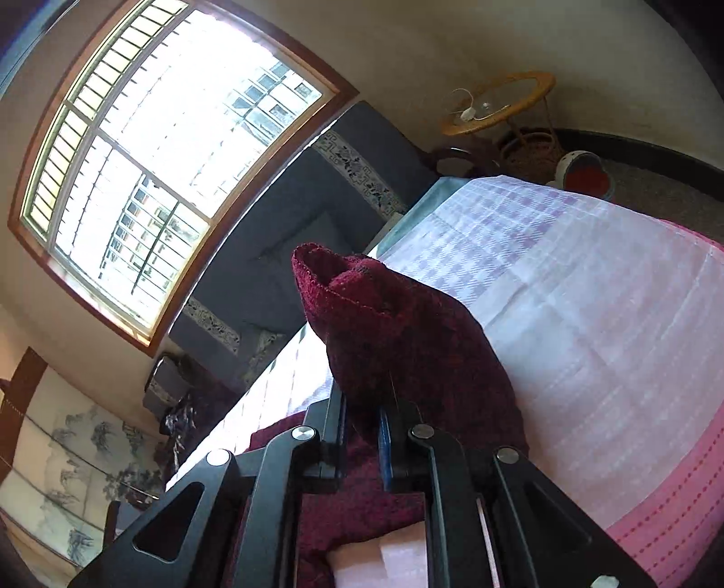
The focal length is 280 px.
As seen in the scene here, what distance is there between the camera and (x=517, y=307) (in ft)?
0.801

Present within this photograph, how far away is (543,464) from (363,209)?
1.103 metres

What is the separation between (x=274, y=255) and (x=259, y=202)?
9.36 inches

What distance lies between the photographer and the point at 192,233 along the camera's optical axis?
139.5 centimetres

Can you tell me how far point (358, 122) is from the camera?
975 mm

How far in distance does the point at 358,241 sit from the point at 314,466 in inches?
44.97

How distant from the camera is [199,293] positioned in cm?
121.3

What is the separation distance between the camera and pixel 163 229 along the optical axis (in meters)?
1.334

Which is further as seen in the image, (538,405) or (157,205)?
(157,205)

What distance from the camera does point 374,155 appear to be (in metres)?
1.032

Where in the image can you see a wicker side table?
(498, 104)

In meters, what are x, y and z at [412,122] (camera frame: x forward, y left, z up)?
(1.134, -0.251, 0.897)

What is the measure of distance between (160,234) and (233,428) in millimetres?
1417

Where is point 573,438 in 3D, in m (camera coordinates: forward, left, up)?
(0.140, -0.155, -0.096)

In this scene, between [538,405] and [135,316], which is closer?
[538,405]

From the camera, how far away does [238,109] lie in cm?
110.9

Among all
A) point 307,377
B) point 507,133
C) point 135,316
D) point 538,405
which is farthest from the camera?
point 135,316

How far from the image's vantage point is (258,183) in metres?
1.163
